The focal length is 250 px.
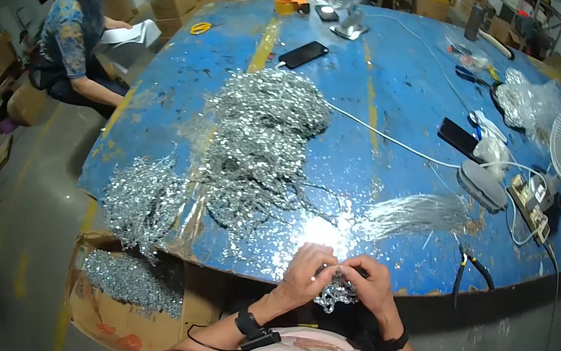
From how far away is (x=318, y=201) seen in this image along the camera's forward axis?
0.50 meters

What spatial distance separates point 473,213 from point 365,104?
410mm

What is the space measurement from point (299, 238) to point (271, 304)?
0.484 ft

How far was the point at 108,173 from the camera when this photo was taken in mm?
568

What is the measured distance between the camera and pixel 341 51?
2.460 ft

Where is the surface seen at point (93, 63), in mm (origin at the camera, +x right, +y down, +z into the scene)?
(-956, -547, 881)

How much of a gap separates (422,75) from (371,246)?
1.954 feet

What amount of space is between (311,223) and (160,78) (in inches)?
27.99

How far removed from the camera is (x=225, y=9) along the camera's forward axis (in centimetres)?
102.0

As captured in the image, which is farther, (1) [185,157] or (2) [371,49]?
(2) [371,49]

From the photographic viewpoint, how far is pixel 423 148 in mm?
539

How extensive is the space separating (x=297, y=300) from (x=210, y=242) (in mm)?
214

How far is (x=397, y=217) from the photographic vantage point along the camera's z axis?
1.505ft

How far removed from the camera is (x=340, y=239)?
461 millimetres

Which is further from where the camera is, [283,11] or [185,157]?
[283,11]

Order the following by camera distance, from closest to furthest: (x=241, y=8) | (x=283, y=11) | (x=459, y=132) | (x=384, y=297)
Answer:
(x=384, y=297), (x=459, y=132), (x=283, y=11), (x=241, y=8)

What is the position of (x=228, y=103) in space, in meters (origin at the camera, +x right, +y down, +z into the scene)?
(-0.116, -0.159, 0.523)

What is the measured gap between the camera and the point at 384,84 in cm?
66.3

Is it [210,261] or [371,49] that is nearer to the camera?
[210,261]

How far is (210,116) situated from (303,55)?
14.68 inches

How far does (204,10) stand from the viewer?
1069 millimetres

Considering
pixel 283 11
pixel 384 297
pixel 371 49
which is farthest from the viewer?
pixel 283 11

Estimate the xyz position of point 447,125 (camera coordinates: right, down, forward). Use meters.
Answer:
(0.470, -0.127, 0.560)
